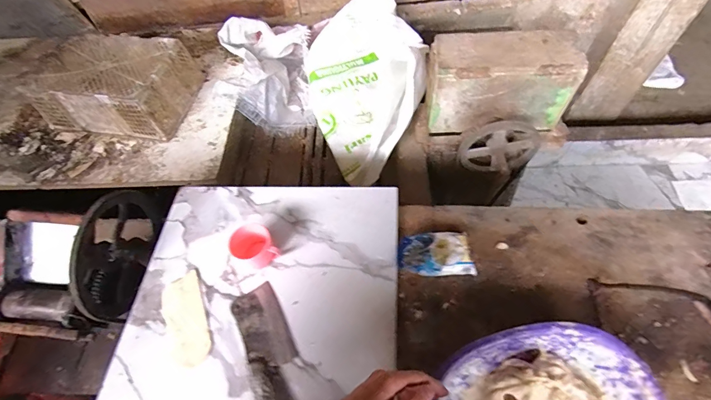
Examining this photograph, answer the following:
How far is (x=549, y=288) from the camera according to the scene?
0.68 meters

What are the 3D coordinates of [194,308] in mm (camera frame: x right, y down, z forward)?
(-299, 199, 692)

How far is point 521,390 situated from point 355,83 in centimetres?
102.1

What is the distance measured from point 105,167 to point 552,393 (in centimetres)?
130.5

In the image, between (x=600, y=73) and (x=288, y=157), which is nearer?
(x=288, y=157)

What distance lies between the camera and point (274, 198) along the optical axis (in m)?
0.80

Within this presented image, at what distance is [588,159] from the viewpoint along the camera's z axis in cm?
173.5

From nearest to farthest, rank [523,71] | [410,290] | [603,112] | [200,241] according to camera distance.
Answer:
1. [410,290]
2. [200,241]
3. [523,71]
4. [603,112]

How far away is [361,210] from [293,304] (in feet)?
0.75

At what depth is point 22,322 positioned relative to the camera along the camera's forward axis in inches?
27.90

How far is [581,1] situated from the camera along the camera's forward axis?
1.57 metres

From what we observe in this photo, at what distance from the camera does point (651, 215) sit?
0.72m

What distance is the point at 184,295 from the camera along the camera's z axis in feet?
2.30

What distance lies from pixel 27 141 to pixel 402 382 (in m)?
1.52

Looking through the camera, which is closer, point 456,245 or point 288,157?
point 456,245

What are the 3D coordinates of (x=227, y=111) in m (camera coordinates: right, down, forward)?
(-0.449, -0.308, 1.288)

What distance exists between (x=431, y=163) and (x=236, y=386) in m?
0.78

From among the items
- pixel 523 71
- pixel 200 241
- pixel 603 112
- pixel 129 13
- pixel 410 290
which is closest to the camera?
pixel 410 290

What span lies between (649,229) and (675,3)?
1230 millimetres

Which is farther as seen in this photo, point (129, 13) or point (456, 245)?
point (129, 13)

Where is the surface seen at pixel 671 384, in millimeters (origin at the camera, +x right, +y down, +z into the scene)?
(481, 281, 584)

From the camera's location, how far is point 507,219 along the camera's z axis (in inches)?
29.28

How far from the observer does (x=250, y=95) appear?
134.3 centimetres
